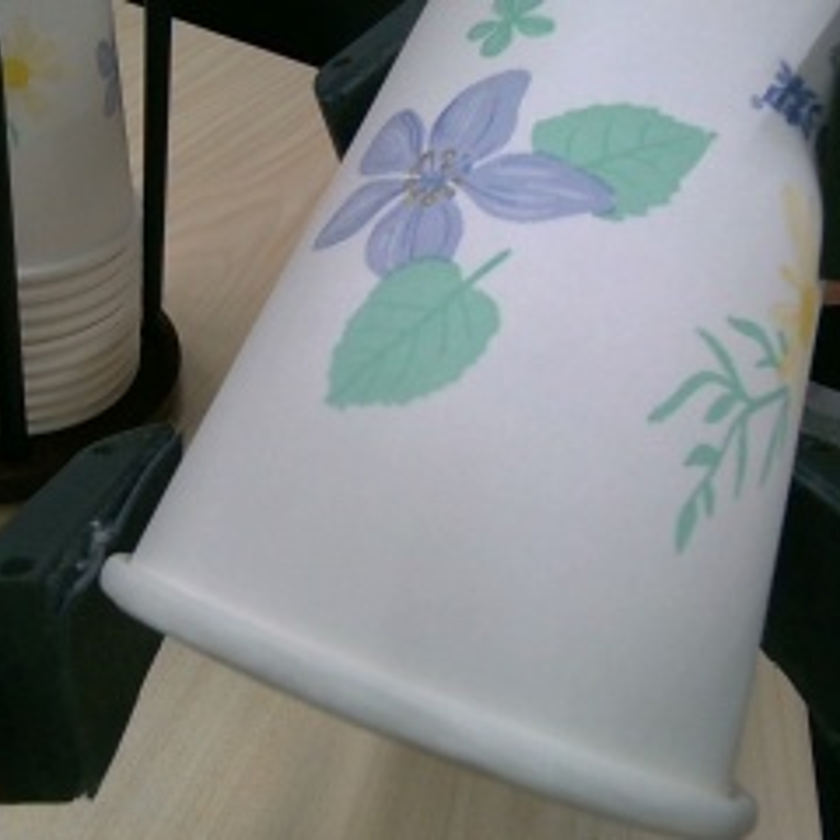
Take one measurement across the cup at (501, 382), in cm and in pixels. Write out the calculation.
Physical span: about 4.4 cm
Edges: (242, 348), (800, 422)
Span in the image = sqrt((800 - 242)^2 + (422 - 348)^2) = 563 px
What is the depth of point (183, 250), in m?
0.31
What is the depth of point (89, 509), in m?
0.07
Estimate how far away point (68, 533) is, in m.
0.07
